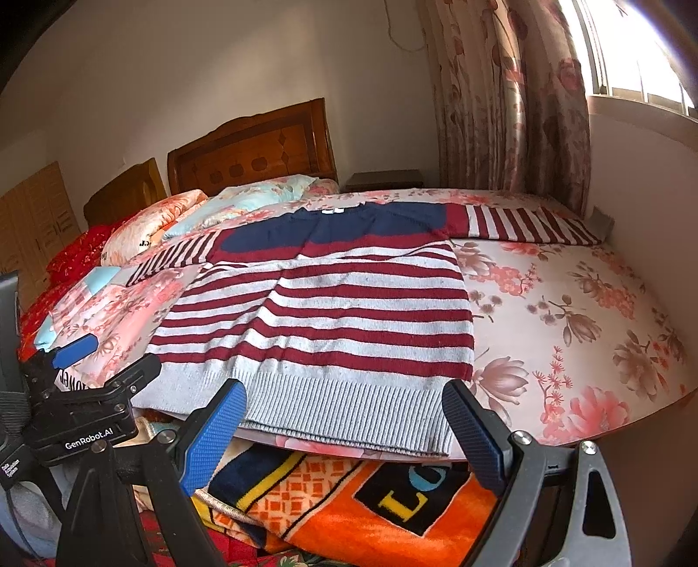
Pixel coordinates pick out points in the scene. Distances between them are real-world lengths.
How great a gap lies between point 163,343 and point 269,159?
183.1 centimetres

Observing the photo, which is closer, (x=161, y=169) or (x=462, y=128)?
(x=462, y=128)

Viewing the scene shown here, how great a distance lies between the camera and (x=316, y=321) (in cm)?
27.9

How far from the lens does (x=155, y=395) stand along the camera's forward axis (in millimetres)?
230

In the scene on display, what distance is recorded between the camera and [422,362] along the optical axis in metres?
0.219

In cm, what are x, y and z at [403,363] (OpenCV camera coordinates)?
(5.1, 5.1, 22.1)

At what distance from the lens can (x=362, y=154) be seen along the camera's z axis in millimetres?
1717

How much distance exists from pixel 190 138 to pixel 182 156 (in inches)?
7.06

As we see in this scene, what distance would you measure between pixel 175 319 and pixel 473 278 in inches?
15.91

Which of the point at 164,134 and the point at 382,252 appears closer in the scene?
the point at 382,252

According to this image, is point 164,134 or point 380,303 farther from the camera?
point 164,134

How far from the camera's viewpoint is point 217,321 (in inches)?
12.18

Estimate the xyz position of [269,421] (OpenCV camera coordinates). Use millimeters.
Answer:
(-59, 93, 194)

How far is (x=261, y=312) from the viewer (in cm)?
28.2

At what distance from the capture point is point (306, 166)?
5.635 feet

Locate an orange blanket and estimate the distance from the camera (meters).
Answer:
(332, 506), 0.177 meters

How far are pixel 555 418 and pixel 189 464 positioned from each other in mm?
238

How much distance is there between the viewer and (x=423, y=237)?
38.0 centimetres
